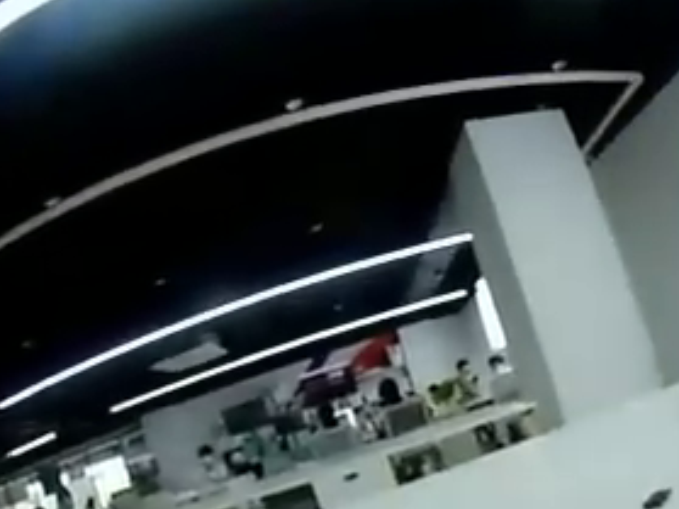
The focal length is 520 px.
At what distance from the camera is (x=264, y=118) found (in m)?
3.18

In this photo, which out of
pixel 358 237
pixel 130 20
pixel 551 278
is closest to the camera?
pixel 130 20

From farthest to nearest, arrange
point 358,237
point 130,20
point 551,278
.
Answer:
1. point 358,237
2. point 551,278
3. point 130,20

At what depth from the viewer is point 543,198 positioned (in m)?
3.23

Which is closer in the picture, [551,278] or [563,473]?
[563,473]

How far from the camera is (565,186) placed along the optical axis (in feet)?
10.68

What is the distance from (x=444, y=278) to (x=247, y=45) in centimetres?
336.7

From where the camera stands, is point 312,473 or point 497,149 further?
point 497,149

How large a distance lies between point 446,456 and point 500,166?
2.14 m

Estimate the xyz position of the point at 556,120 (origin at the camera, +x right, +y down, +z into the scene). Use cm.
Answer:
(146.7, -102.7, 342.6)

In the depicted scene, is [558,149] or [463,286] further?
[463,286]

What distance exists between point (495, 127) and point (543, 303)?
1284 mm

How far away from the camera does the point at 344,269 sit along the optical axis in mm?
4843

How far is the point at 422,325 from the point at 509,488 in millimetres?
4434

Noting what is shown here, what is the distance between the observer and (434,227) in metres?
4.82

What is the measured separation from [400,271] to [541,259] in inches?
87.66

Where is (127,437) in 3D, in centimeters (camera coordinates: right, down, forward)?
(-239.1, 173.8, 502.5)

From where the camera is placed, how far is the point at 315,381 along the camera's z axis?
507.7 cm

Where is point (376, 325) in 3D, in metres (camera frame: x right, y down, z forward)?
(0.374, 0.720, 5.248)

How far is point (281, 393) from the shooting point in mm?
5068

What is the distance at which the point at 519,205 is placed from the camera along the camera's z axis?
3216 mm

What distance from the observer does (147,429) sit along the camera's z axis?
5062 millimetres

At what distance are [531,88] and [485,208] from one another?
900 mm
